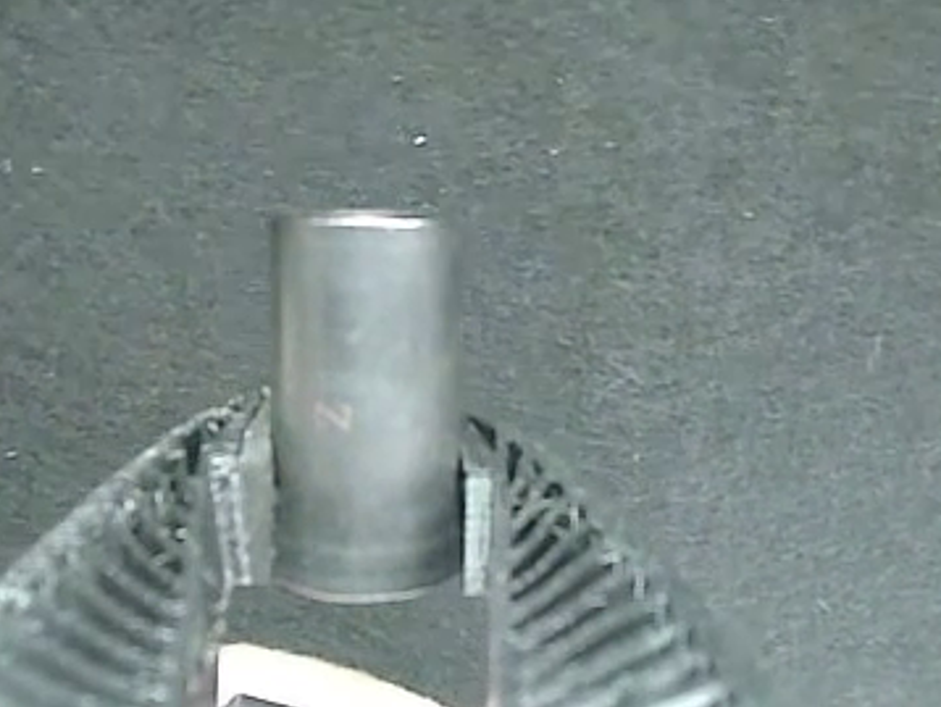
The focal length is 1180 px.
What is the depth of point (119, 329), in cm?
20.5
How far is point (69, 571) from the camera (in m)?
0.10
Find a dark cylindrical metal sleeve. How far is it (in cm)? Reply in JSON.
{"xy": [364, 282], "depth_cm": 11.7}
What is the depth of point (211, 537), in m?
0.11
